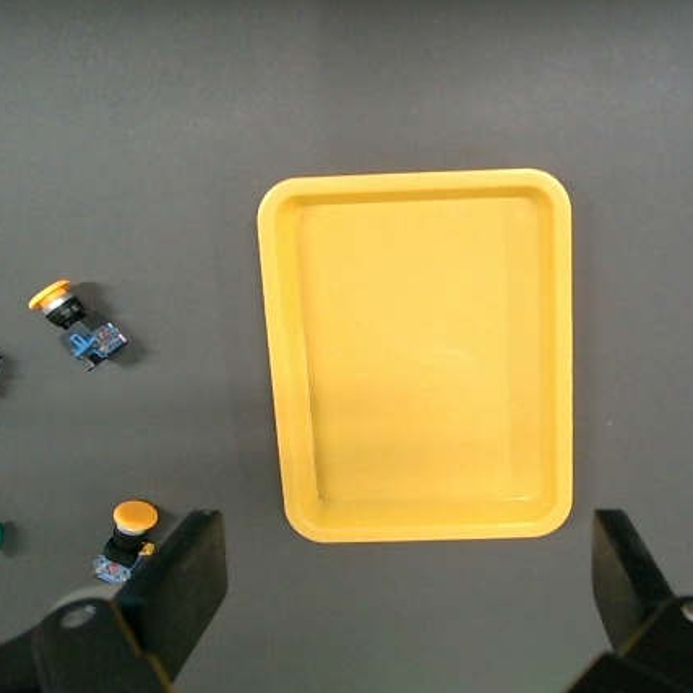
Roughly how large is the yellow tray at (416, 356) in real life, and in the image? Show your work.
Actual size ≈ 33.6 cm
Opposite edges: (413, 172), (424, 540)
Apparent size = sqrt((424 - 413)^2 + (540 - 172)^2) = 368 px
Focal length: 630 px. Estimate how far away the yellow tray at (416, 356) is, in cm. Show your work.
Depth = focal length * actual size / apparent size = 630 * 33.6 / 368 = 57.5 cm
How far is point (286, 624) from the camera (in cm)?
63.7
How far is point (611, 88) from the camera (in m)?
0.53
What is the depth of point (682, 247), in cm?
55.6
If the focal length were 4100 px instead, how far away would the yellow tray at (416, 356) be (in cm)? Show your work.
Depth = focal length * actual size / apparent size = 4100 * 33.6 / 368 = 374.3 cm
